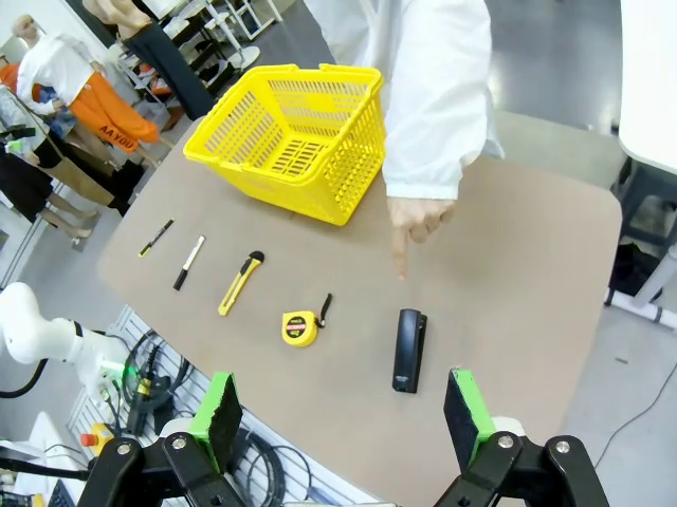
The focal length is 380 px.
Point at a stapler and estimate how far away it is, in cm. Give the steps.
Location: (409, 350)
Opposite edges: (403, 392), (414, 310)
Size in pixels = sqrt((414 - 403)^2 + (392 - 310)^2) = 83 px
Physical size: about 11.7 cm
Distance = focal length * physical size / size in pixels = 380 * 11.7 / 83 = 53.6 cm
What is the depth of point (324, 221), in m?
0.730
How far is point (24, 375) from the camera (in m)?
2.436
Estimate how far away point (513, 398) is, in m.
0.468
